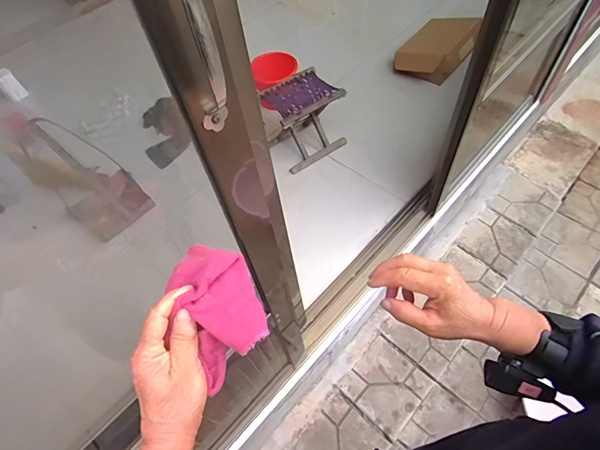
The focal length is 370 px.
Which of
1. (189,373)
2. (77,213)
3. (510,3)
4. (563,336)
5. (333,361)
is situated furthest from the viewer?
(77,213)

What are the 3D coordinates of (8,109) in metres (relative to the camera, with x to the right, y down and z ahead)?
(-1.292, -0.512, 1.648)

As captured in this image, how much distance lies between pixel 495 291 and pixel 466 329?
1.10m

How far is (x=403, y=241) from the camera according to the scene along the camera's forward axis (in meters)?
1.34

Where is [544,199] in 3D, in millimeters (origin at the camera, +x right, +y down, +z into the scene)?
(995, -104, 1517)

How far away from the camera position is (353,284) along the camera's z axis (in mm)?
1187

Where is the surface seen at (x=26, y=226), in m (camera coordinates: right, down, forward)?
(-1.206, 0.006, 1.642)

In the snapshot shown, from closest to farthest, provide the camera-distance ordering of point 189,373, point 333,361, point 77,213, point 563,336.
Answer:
point 189,373 → point 563,336 → point 333,361 → point 77,213

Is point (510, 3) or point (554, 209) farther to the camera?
point (554, 209)

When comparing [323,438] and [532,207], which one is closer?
[323,438]

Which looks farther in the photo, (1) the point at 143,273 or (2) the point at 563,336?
(1) the point at 143,273

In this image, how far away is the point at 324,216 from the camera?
4.488 ft

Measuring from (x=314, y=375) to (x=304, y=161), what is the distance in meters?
0.83

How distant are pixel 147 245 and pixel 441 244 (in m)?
1.15

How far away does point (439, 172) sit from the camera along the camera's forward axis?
121.2 cm

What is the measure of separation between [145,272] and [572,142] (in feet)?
6.31

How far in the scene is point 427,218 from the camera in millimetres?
1321

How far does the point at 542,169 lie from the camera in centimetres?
162.0

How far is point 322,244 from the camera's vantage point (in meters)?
1.33

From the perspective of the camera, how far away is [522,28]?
209.7cm

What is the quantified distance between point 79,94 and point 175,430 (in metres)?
2.34

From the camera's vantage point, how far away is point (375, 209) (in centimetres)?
134.7

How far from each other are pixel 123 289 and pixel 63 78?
1.33 m
